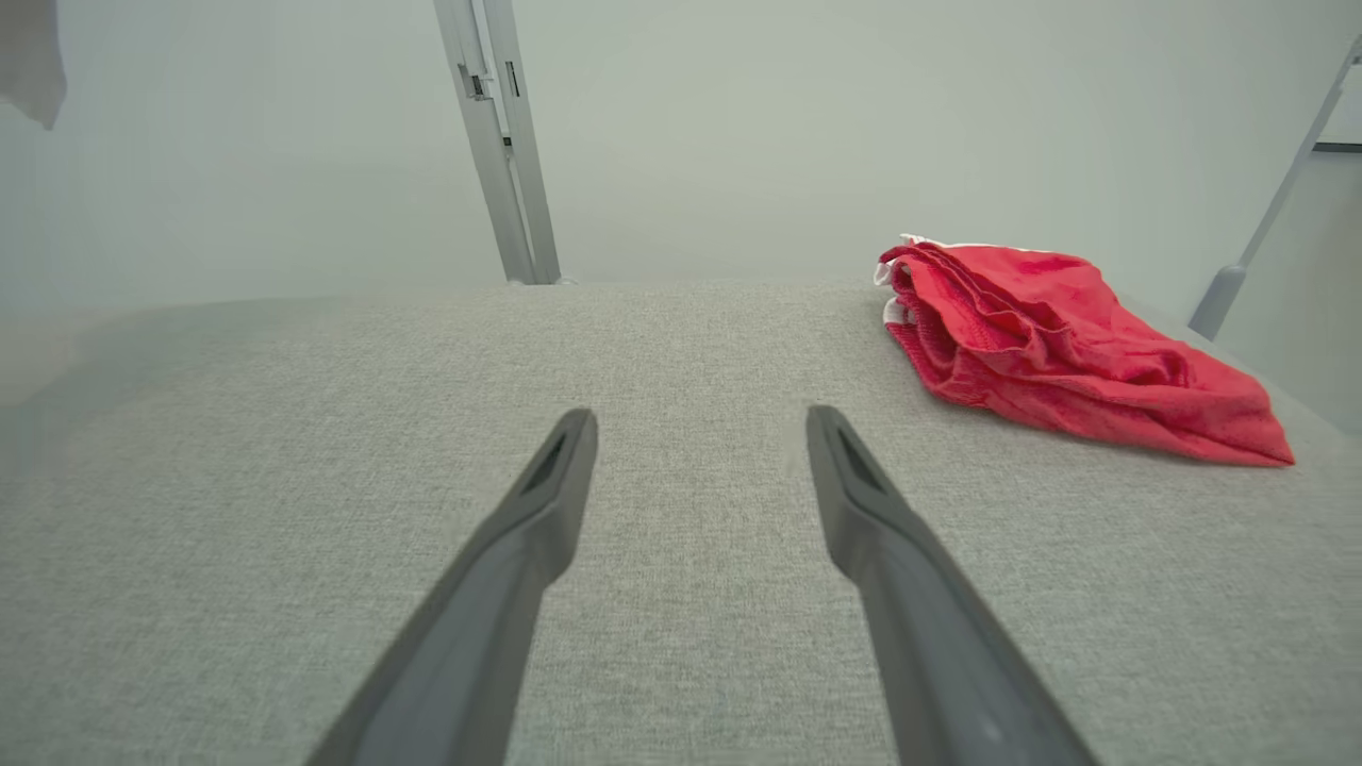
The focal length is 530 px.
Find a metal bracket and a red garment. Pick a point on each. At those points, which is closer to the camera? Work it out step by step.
Metal bracket: pixel (480, 40), depth ≈ 57.1 cm
Red garment: pixel (1024, 342), depth ≈ 23.3 cm
Comparison: 23.3 < 57.1
Closer to the camera: red garment
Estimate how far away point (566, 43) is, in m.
0.569
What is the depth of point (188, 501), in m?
0.224
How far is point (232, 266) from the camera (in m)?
0.720
